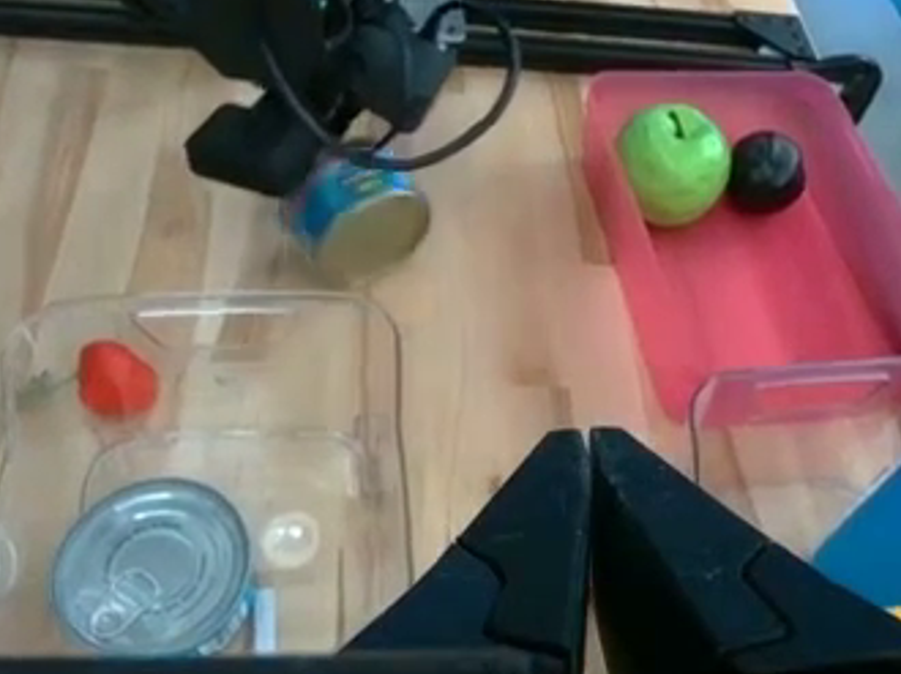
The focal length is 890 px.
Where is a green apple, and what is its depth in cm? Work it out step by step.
Position in the image: (673, 143)
Edges: (659, 104), (697, 218)
Apparent size = √((697 - 659)² + (218 - 104)²) = 120 px
Real size ≈ 7.9 cm
Depth = focal length · real size / apparent size = 890 · 7.9 / 120 = 58.6 cm
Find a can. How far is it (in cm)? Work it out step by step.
Position in the image: (356, 214)
Edges: (313, 261), (402, 172)
Apparent size = √((402 - 313)² + (261 - 172)²) = 126 px
Real size ≈ 7.3 cm
Depth = focal length · real size / apparent size = 890 · 7.3 / 126 = 51.6 cm
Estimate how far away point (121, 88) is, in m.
0.63
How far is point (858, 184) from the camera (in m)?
0.61
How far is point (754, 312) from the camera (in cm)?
59.3
